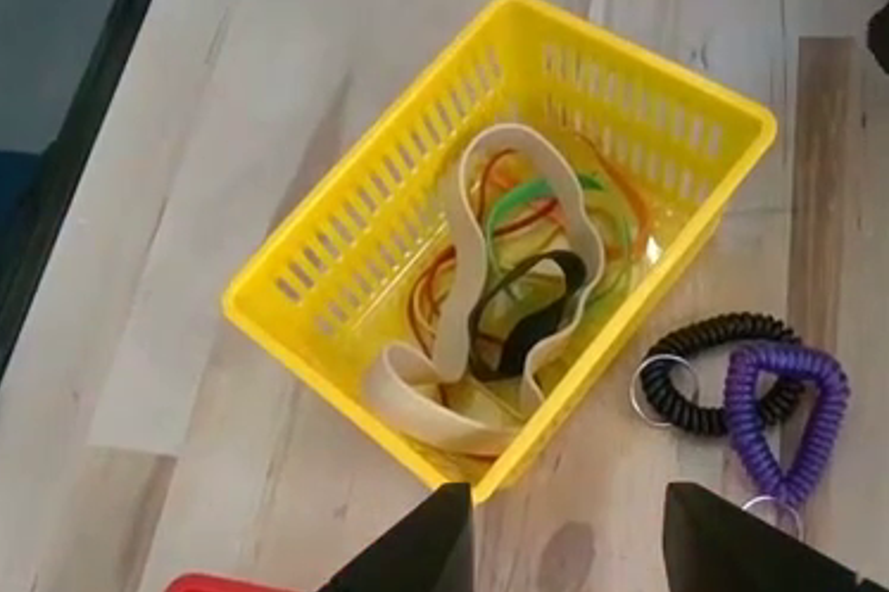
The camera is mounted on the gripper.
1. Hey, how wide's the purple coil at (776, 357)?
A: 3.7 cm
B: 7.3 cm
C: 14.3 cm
A
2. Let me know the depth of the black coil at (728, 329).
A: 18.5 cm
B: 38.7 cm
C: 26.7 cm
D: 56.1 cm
C
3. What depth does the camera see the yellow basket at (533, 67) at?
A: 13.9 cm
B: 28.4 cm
B
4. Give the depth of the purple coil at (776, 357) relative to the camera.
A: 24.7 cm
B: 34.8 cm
A
